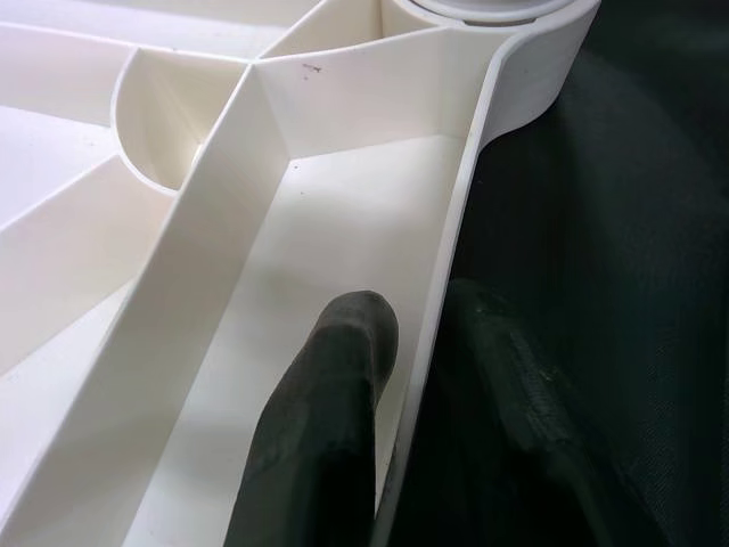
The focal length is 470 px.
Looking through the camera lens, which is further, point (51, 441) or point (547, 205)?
point (547, 205)

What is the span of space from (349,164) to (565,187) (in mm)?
69

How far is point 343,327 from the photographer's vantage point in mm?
74

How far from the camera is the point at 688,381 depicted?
0.10 m

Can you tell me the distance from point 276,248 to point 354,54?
0.06 m

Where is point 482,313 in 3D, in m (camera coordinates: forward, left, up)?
(0.074, -0.018, -0.006)

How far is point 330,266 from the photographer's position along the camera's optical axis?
0.14 metres

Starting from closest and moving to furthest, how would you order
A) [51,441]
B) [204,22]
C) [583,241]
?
[51,441] < [583,241] < [204,22]

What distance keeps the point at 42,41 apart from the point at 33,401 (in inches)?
4.47

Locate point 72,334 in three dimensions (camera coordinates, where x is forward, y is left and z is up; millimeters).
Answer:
(135, 86, -18)

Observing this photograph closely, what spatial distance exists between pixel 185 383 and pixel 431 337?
8.2 cm

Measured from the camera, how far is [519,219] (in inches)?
5.09

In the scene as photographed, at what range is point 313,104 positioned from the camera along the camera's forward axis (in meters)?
0.14

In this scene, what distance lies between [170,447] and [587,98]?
0.16 metres

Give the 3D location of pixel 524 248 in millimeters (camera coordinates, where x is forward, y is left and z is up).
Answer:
(125, -43, 7)

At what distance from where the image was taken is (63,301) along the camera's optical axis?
0.13m

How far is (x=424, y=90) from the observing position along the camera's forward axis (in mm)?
131

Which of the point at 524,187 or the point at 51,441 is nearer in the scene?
the point at 51,441

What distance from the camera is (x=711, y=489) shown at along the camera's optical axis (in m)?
0.10

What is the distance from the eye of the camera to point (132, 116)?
0.14 meters

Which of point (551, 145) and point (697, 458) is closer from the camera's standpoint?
point (697, 458)

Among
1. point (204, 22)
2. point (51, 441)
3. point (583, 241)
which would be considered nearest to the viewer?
point (51, 441)
